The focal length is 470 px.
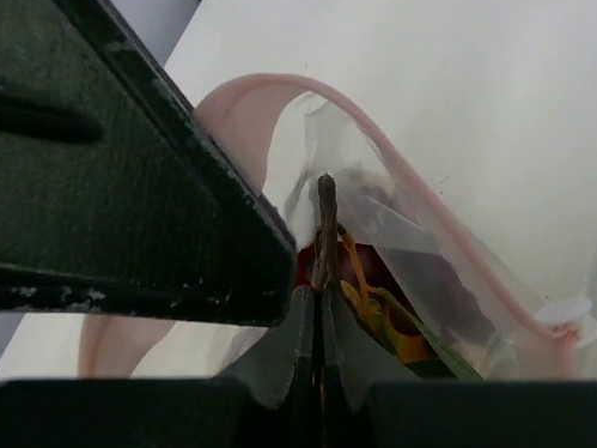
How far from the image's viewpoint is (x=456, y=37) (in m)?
0.436

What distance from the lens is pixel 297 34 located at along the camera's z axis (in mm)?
563

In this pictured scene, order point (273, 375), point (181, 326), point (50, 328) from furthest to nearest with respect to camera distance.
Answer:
point (50, 328) → point (181, 326) → point (273, 375)

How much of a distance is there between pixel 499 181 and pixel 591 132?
73 mm

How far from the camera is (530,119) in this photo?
1.183 ft

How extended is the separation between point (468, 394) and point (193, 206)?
0.046m

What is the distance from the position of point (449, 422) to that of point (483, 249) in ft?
1.061

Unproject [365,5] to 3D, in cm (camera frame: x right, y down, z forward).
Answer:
(7.5, -24.3, 52.3)

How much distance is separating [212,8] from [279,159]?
34.4cm

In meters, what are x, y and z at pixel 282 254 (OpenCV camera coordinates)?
(-0.002, 0.005, 0.072)

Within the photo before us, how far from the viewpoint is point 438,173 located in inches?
15.02

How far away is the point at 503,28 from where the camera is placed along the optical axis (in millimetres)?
413

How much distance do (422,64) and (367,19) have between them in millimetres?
106

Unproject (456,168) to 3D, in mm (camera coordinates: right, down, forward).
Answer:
(128, -45, 375)

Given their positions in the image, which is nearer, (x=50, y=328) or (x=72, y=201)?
(x=72, y=201)

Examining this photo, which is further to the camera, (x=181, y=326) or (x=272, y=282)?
(x=181, y=326)

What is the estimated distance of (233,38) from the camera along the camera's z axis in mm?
631

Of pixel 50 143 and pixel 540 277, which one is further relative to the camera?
pixel 540 277

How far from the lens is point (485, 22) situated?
426 millimetres

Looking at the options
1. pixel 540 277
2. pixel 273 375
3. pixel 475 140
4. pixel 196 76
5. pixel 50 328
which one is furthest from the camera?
pixel 196 76

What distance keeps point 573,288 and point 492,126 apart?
14.8 centimetres

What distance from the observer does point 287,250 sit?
7.2cm

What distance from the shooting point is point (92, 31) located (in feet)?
0.191
